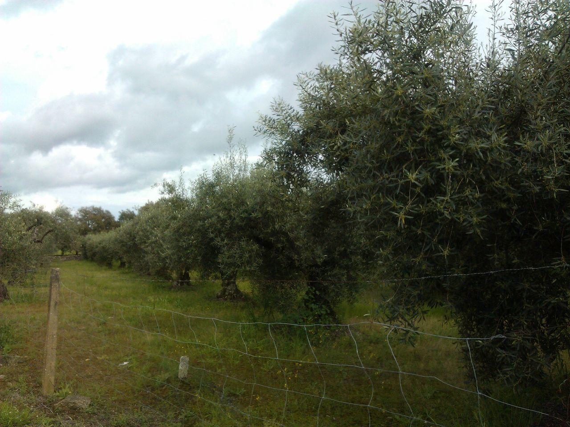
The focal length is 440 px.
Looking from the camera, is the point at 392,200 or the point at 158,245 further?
the point at 158,245

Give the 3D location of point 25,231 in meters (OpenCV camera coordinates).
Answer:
(-11.45, 0.78, 19.38)

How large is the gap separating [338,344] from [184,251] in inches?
229

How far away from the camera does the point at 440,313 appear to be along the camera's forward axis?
13625 millimetres

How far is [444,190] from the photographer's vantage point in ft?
14.3

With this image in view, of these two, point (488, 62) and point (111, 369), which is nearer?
point (488, 62)

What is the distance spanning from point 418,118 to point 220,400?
538 centimetres

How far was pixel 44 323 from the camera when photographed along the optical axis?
41.7 ft

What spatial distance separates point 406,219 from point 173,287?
21106 mm

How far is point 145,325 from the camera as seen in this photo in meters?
12.9

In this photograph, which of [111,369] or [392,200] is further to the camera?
[111,369]

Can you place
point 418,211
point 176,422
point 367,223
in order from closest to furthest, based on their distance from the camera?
1. point 418,211
2. point 367,223
3. point 176,422

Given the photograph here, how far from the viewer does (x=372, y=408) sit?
23.3 ft

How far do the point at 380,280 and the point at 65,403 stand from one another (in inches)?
202

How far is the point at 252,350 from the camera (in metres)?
9.97

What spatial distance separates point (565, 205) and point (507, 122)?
3.62 ft

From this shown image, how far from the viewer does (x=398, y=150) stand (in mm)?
4637

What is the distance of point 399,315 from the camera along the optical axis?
5.11m

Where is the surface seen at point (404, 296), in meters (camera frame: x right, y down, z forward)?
(1.41, 0.97, 5.19)

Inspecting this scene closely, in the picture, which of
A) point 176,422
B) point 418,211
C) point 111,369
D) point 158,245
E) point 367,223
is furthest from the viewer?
point 158,245

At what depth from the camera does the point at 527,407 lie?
5.77m

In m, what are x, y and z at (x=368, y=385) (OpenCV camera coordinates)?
(1.56, 3.19, 8.15)

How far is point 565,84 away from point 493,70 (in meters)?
0.77
